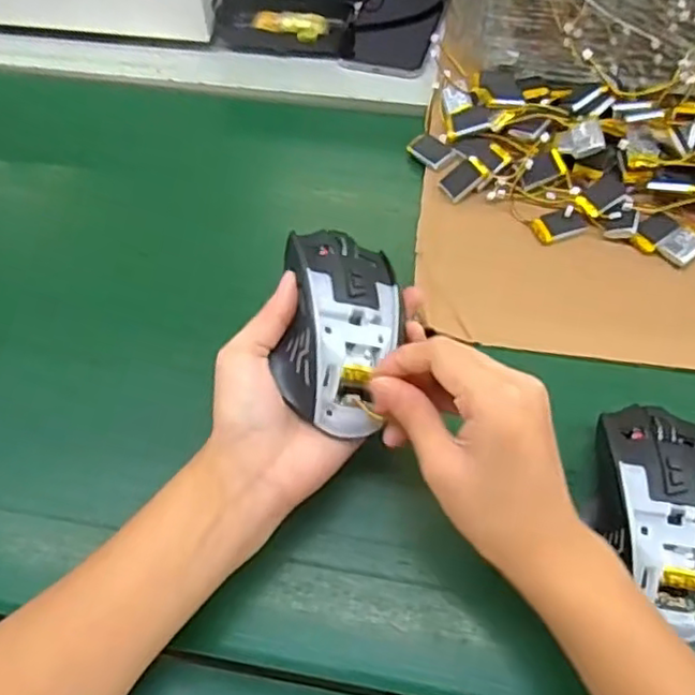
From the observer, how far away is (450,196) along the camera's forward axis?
1.598ft

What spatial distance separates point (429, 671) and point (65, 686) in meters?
0.163

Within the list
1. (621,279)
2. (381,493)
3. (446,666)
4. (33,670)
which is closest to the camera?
(33,670)

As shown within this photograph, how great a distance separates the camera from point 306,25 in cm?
56.3

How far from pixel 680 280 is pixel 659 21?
187mm

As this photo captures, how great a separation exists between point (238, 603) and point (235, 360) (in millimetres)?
125

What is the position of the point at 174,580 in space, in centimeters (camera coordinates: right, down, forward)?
(-7.6, 10.3, 30.6)

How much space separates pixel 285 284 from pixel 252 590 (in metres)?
0.158

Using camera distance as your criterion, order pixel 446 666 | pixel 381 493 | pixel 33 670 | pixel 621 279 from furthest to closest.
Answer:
pixel 621 279 > pixel 381 493 > pixel 446 666 > pixel 33 670

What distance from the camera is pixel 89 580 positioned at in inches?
11.81

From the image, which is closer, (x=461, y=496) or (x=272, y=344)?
(x=461, y=496)

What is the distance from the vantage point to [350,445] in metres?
0.351

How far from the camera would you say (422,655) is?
1.115ft

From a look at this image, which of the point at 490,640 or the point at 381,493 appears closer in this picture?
the point at 490,640

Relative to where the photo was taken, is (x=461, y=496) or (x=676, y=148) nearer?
(x=461, y=496)

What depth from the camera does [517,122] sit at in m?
0.498

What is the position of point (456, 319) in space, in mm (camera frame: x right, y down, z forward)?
(69, -18, 439)

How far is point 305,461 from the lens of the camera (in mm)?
332

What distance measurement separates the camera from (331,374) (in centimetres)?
33.6

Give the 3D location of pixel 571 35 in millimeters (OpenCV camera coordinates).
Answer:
(161, -225, 497)

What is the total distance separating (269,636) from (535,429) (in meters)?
0.166

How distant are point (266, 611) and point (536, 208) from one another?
1.033 feet

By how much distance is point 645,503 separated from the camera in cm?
34.1
